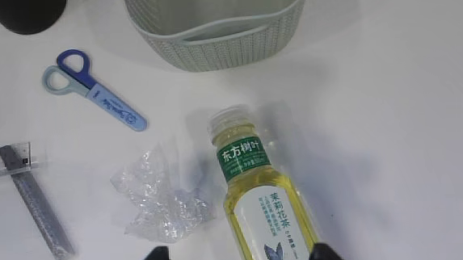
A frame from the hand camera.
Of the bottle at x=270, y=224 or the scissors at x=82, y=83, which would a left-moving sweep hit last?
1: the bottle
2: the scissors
2
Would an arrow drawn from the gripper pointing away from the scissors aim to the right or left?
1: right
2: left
1
